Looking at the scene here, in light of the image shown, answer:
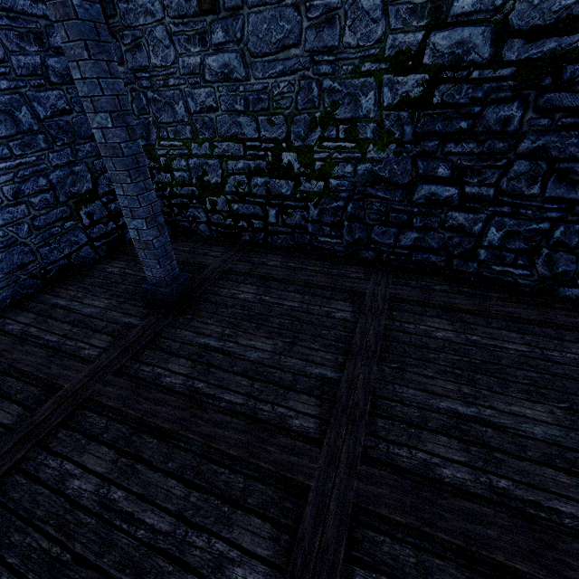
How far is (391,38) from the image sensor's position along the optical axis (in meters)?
3.94

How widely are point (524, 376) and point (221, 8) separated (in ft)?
21.5

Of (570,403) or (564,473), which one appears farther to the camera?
(570,403)

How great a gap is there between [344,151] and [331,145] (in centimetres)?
24

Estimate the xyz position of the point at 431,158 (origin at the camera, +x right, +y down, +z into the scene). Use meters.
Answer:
(2.20, -2.03, 4.49)

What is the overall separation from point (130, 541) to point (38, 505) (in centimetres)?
93

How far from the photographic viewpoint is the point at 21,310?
4.75m

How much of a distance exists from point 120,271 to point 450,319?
232 inches

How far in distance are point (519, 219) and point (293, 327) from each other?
3.66m

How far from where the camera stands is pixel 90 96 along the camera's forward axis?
10.3 ft

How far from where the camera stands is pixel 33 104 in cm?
478

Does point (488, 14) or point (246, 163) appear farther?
point (246, 163)

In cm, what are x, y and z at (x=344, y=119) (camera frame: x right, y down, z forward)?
(88, -273, 465)

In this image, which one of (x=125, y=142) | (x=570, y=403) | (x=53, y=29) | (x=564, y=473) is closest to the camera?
(x=564, y=473)

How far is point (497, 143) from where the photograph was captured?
402 cm

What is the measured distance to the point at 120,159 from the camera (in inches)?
137

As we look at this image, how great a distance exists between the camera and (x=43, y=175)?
16.7 ft

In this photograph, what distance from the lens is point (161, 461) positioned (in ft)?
8.75

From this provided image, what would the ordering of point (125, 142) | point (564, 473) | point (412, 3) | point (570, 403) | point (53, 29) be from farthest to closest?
point (53, 29) > point (412, 3) > point (125, 142) > point (570, 403) > point (564, 473)

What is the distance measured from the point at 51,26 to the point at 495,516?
8.66 meters

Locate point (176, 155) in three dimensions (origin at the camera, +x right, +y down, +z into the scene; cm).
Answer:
(-238, -283, 611)

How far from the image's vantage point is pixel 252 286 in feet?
16.6

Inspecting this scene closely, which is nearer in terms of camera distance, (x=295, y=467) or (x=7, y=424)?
(x=295, y=467)
